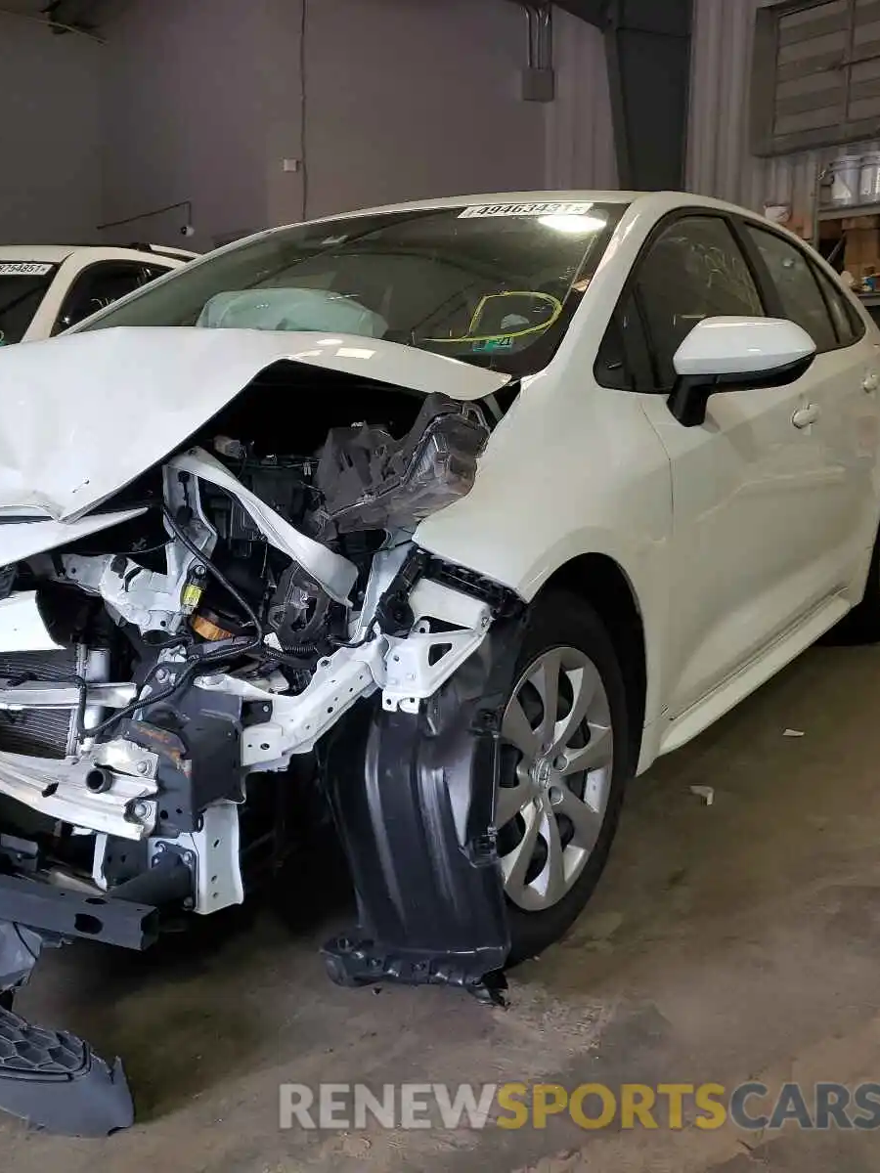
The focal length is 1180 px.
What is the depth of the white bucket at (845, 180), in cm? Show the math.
Edge pixels: (847, 154), (842, 206)
Physical size ≈ 38.3 cm
Size in the image = √((847 − 842)² + (206 − 154)²) = 52 px
Distance = focal length × physical size / size in the image = 1180 × 38.3 / 52 = 869.1 cm
